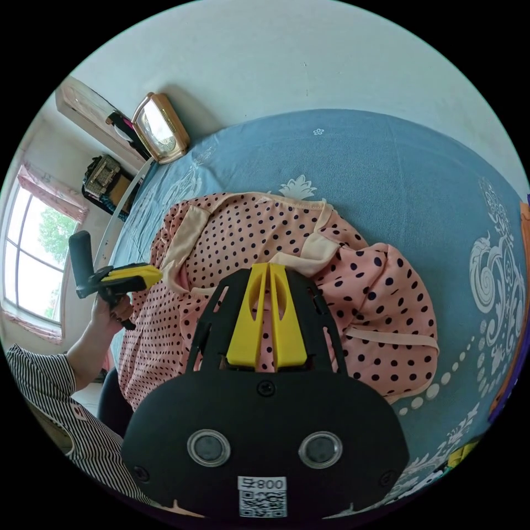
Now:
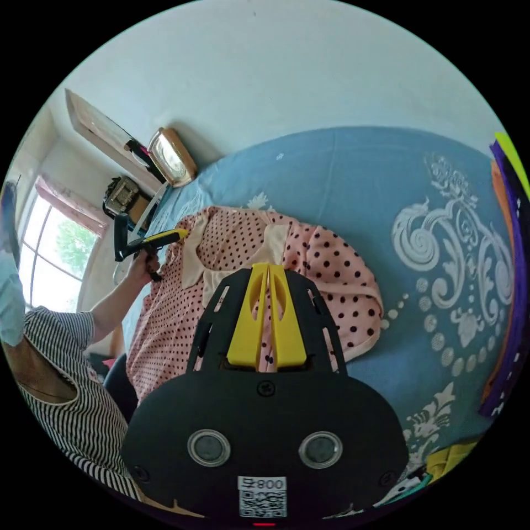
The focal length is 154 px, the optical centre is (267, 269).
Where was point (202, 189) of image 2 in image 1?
[199, 164]
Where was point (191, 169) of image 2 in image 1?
[183, 141]
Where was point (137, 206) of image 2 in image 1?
[118, 186]
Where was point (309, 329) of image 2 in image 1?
on the gripper
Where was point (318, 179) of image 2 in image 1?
[387, 174]
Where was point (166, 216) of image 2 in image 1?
[150, 198]
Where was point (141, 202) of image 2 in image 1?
[122, 182]
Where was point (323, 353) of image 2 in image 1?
on the gripper
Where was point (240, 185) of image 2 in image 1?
[260, 161]
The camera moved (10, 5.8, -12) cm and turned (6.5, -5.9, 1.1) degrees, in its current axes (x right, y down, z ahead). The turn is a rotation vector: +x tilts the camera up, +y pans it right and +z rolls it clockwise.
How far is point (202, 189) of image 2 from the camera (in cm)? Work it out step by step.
In image 1: (199, 164)
Lens distortion: too large to triangulate
Depth ~ 64.9 cm
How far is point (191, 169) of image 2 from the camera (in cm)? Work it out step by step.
In image 1: (183, 141)
Lens distortion: too large to triangulate
Depth ~ 78.4 cm
